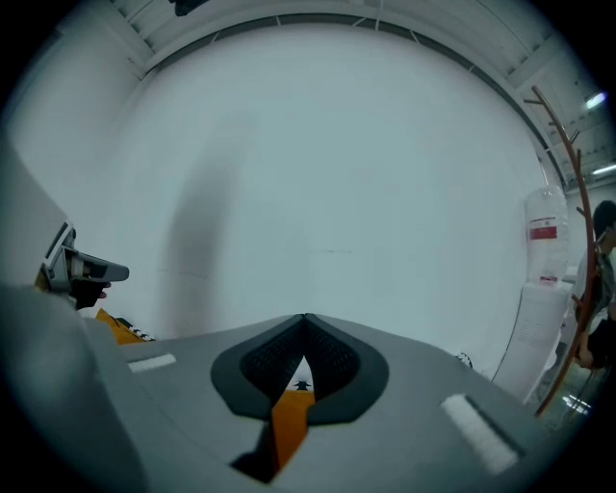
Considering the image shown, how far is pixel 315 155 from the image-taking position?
348 mm

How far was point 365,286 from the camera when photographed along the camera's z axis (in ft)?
1.085

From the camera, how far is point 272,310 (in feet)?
1.107

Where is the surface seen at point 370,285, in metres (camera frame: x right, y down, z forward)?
(0.150, 0.102, 0.330)

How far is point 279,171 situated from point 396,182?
0.308 metres

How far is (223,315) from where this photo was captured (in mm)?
342

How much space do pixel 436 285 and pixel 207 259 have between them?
0.639 m

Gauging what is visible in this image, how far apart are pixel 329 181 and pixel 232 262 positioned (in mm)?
319

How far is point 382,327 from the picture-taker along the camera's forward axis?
32.4 centimetres

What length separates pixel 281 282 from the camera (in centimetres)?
33.9

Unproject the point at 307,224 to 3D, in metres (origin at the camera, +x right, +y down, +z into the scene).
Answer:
(-0.001, -0.045, 0.342)

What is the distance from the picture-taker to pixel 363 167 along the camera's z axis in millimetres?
341

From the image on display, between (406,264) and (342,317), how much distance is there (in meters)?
0.211

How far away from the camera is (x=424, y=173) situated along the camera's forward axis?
0.332 m
